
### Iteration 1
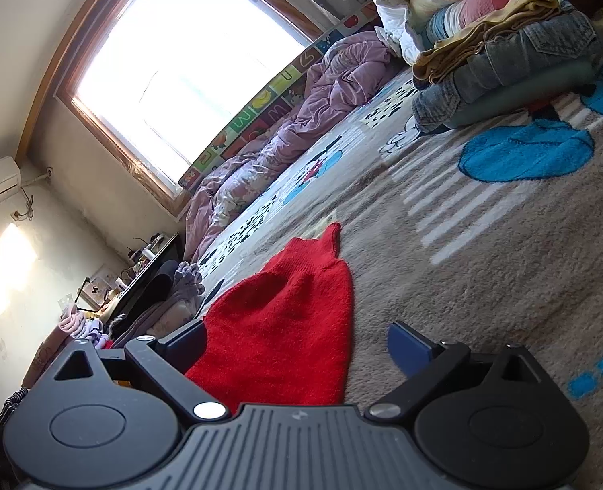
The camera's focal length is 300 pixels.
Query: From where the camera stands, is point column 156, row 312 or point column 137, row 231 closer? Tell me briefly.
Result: Pretty sure it's point column 156, row 312.
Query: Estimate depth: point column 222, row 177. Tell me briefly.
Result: That's 1.63m.
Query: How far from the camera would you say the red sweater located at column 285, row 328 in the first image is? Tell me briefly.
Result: Approximately 0.21m.
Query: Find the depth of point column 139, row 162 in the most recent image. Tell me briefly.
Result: That's 1.88m.

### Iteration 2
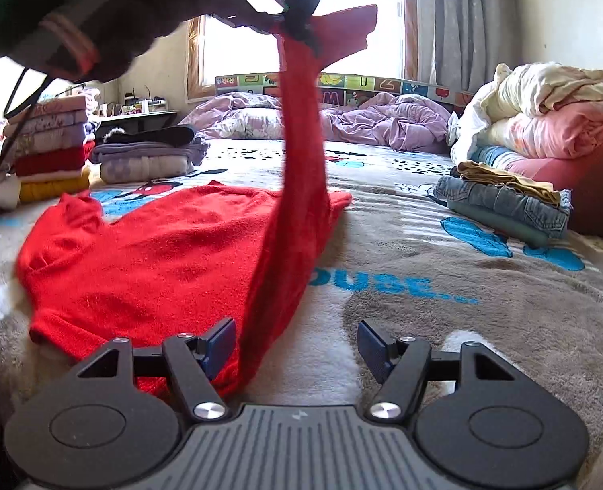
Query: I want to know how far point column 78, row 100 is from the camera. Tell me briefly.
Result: That's 0.44m.
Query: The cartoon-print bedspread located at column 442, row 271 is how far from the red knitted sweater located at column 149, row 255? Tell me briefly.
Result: 0.27m or so.
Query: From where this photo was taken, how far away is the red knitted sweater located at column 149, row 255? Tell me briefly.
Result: Its depth is about 0.25m.
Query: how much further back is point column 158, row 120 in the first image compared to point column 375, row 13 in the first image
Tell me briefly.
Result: Point column 158, row 120 in the first image is 0.50m farther back.

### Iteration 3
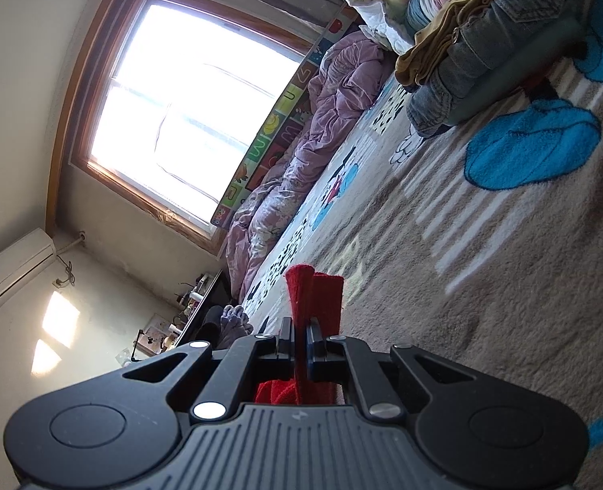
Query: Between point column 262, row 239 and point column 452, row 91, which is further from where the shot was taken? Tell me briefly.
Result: Point column 262, row 239 is deeper.
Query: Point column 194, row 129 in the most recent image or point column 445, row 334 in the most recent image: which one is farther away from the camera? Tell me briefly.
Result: Point column 194, row 129 in the most recent image is more distant.
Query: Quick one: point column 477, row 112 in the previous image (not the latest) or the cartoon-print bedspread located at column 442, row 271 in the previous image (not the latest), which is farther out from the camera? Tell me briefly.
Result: Point column 477, row 112 in the previous image (not the latest) is the farther one.
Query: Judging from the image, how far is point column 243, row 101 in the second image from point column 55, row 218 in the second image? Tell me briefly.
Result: About 1.55m.
